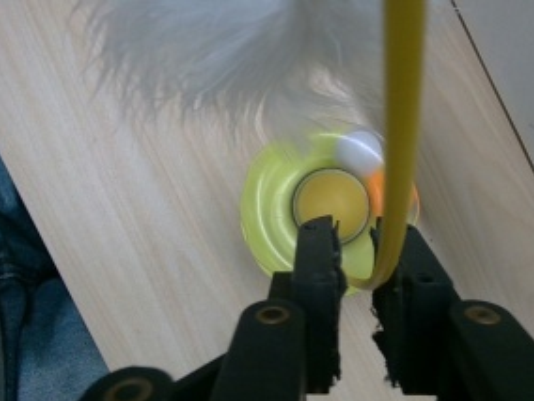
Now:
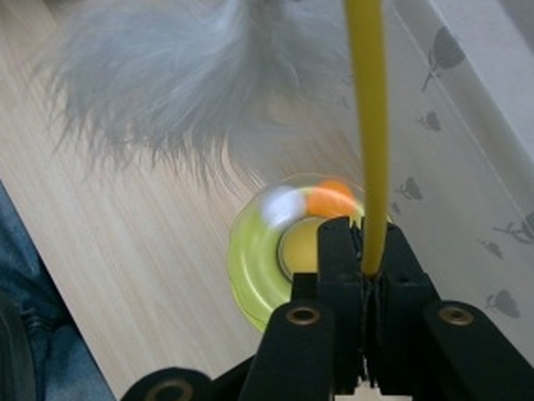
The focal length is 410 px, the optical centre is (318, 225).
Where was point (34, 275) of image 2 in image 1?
[9, 208]
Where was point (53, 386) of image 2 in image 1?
[30, 364]
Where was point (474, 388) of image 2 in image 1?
on the gripper
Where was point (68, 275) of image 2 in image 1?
[52, 207]
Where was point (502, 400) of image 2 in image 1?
on the gripper
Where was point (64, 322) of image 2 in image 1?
[52, 275]
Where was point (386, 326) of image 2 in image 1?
on the gripper
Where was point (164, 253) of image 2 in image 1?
[193, 183]
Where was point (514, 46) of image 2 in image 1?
out of view
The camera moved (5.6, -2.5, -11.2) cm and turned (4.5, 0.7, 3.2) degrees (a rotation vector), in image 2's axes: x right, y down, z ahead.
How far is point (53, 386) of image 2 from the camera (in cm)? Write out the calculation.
Match in image 1: (30, 364)
Lens distortion: small
Without the rotation = (30, 364) rotated by (-4.5, -0.7, -3.2) degrees = (22, 419)
Disparity in y = 419 - 386 = 33 px
Pixels from centre = 419 - 225 = 194 px
Depth = (focal length · move down - pixels from centre · move ahead) / disparity = (410 · (-2.5) - 194 · (-11.2)) / 33 = (-1025 - (-2172.8)) / 33 = 1147.8 / 33 = 34.8 cm
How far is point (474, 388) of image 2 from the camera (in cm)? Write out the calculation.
Match in image 1: it moves with the camera, so can't triangulate
Estimated depth ≈ 5.5 cm
